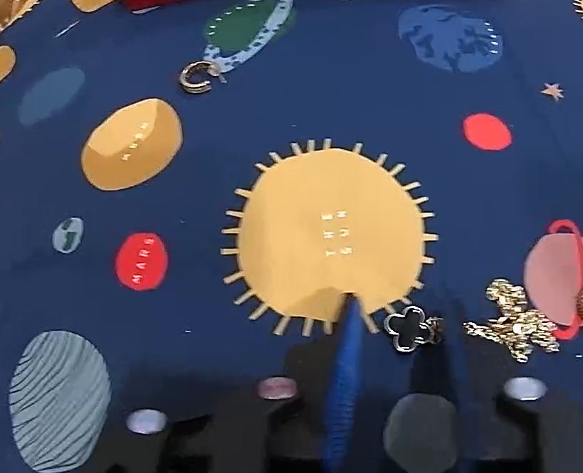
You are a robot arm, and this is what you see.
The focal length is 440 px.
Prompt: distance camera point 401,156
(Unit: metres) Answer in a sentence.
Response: From the viewpoint of this photo, point 401,156 is 0.155 metres away.

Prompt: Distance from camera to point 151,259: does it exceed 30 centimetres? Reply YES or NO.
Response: NO.

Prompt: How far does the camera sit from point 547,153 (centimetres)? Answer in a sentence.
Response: From where the picture was taken, point 547,153 is about 15.0 centimetres away.

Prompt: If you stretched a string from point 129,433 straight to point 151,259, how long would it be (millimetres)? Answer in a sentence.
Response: The distance from point 129,433 to point 151,259 is 79 millimetres.

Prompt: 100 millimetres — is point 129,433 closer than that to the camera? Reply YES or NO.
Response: YES.

